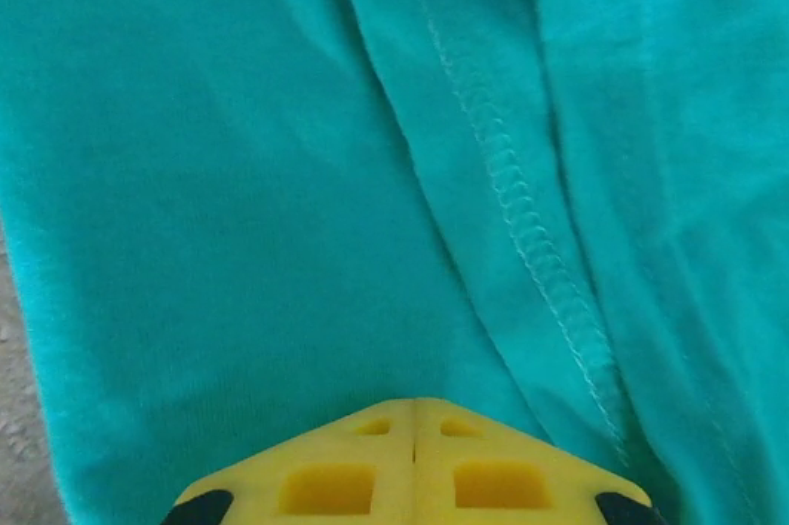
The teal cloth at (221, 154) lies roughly 5.3 cm from the fingertips.
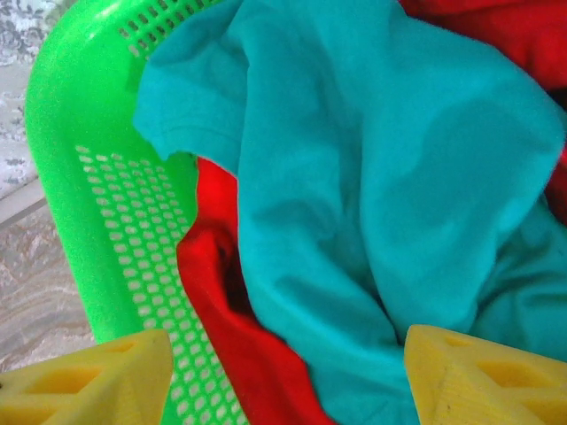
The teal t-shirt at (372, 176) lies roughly 8.0 cm from the fingertips.
